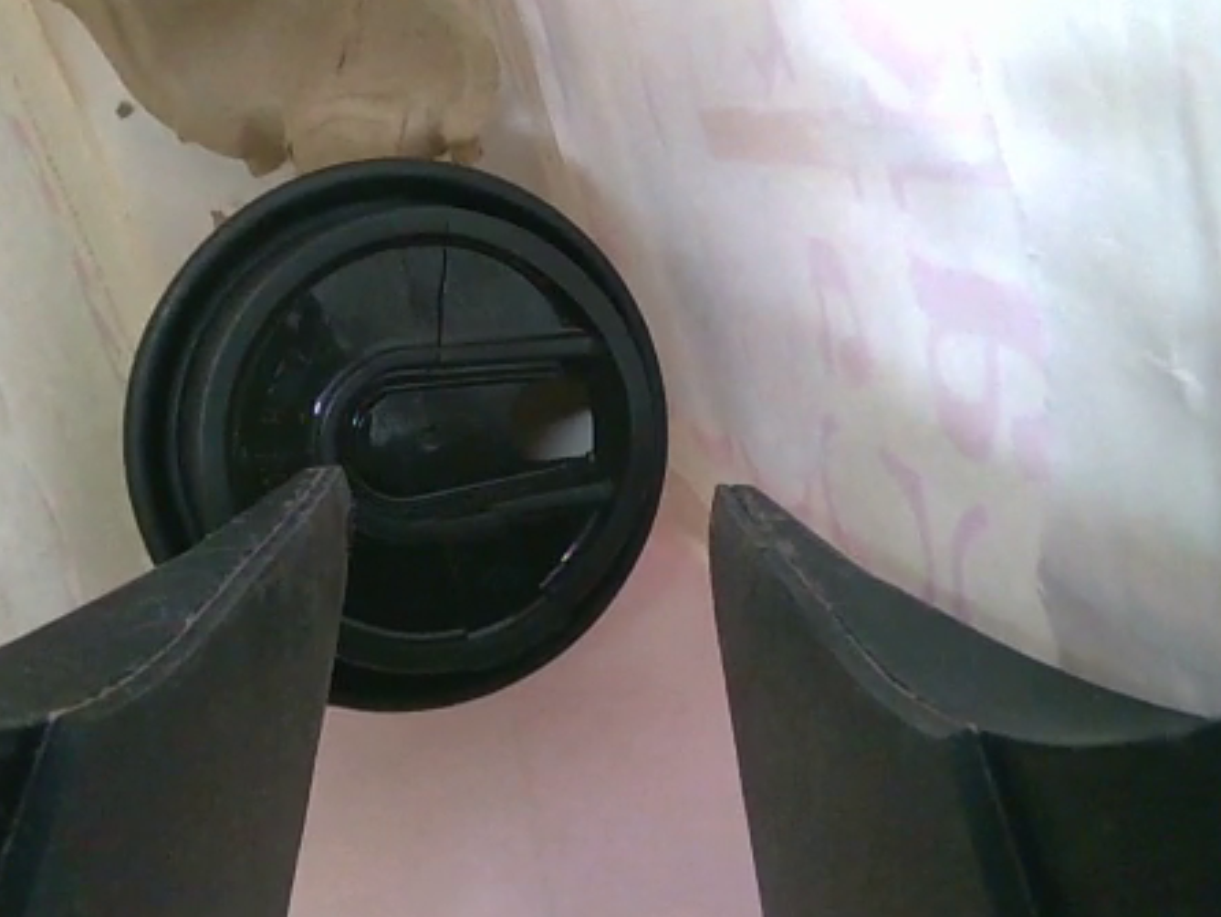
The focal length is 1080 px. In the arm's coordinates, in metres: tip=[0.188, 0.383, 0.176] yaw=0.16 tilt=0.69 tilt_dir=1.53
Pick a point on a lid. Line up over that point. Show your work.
Lid: pixel (403, 324)
Spot straight below the gripper: (495, 448)
Offset right in the picture ≈ -0.015 m
Offset up in the picture ≈ 0.022 m
Picture right, in the arm's axes = (cos(yaw), sin(yaw)) = (cos(0.16), sin(0.16)) = (0.987, 0.159)
Picture up, in the arm's axes = (-sin(yaw), cos(yaw)) = (-0.159, 0.987)
Move = offset right × picture right + offset up × picture up = -0.015 × (0.987, 0.159) + 0.022 × (-0.159, 0.987) = (-0.018, 0.019) m
Target = tip + move = (0.188, 0.383) + (-0.018, 0.019) = (0.170, 0.402) m
Distance to move = √((-0.018)² + 0.019²) = 0.026 m
Lined up before the move (within 0.02 m)? 0.026 ≥ 0.02, so no
